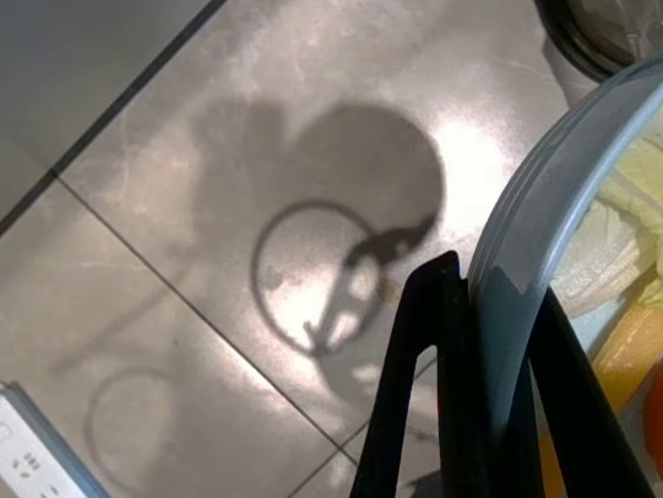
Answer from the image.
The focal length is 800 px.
Q1. If I drew a straight line from the spot at pixel (139, 313) to the spot at pixel (610, 340), how long would it be? Give it in inches. Leave out the unit.
A1. 27.5

Q2. What is the depth value of the spot at pixel (610, 340)? Give it in inches. Leave out the unit.
A2. 4.9

Q3. what depth is the spot at pixel (559, 97) at
Give it in inches. Leave out the unit.
A3. 29.2

Q4. I want to know how far the spot at pixel (139, 123) is from the camera. Give it in inches. Leave out the unit.
A4. 30.1

Q5. Report the depth value at the spot at pixel (344, 142). Give it in inches. Leave out the unit.
A5. 29.8

Q6. What is the direct line distance between the spot at pixel (139, 123) and the spot at pixel (344, 142)? Give it in inches. Leave out the unit.
A6. 7.5

Q7. how far between the spot at pixel (549, 33) and the spot at pixel (559, 97)
Give it in inches. Leave out the unit.
A7. 2.3

Q8. Is the spot at pixel (549, 33) at less than 40 inches from the camera? Answer yes or no.
A8. yes

